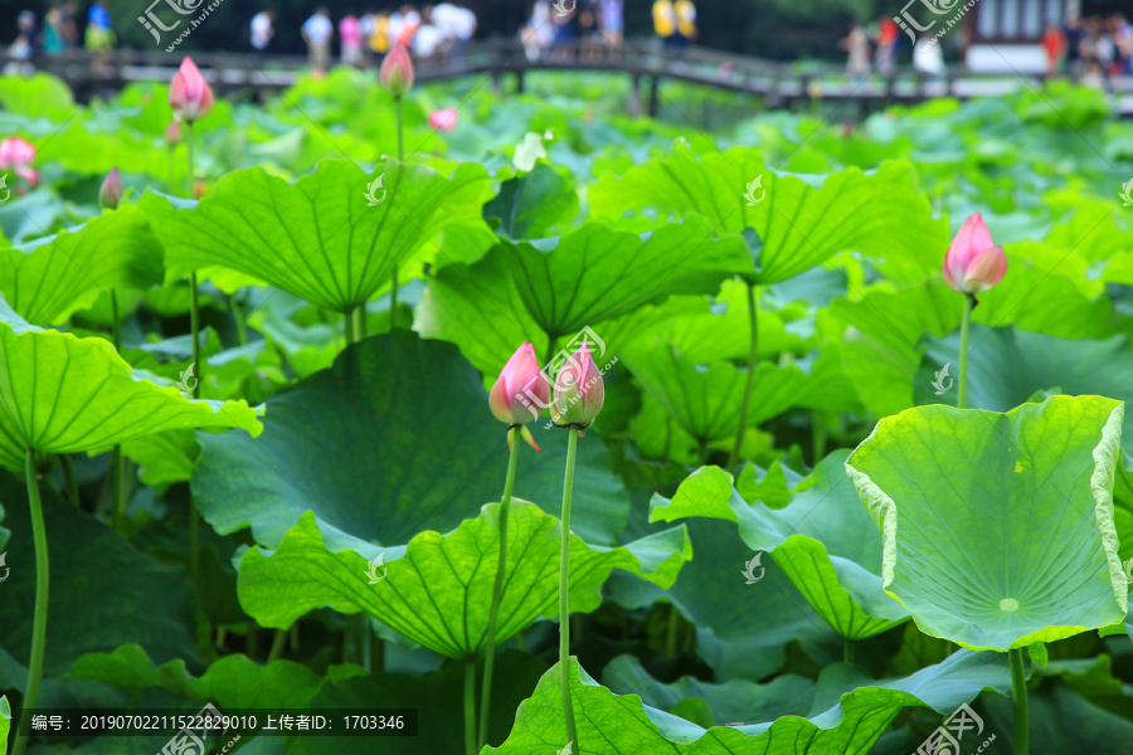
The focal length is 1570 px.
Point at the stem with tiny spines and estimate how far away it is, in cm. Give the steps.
Location: (394, 271)
Edge pixels: (392, 329), (399, 97)
Apparent span = √((399 - 392)² + (329 - 97)²) = 232 px
True span ≈ 34.2 cm
Depth = focal length × true span / apparent span = 1570 × 34.2 / 232 = 231.4 cm
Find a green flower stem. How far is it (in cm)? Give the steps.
Location: (197, 389)
Edge pixels: (189, 121), (204, 642)
Apparent span = √((204 - 189)² + (642 - 121)²) = 521 px
True span ≈ 73.2 cm
Depth = focal length × true span / apparent span = 1570 × 73.2 / 521 = 220.6 cm
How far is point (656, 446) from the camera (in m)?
2.67
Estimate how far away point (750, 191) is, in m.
2.25
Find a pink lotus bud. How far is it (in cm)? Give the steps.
Location: (578, 390)
Edge pixels: (572, 424), (586, 339)
Apparent span = √((586 - 572)² + (424 - 339)²) = 86 px
True span ≈ 8.5 cm
Depth = focal length × true span / apparent span = 1570 × 8.5 / 86 = 155.2 cm
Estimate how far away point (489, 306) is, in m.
2.27
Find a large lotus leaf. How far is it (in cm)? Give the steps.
Location: (447, 579)
Edge pixels: (239, 590), (689, 556)
Apparent span = √((689 - 239)² + (590 - 556)²) = 451 px
True span ≈ 51.0 cm
Depth = focal length × true span / apparent span = 1570 × 51.0 / 451 = 177.5 cm
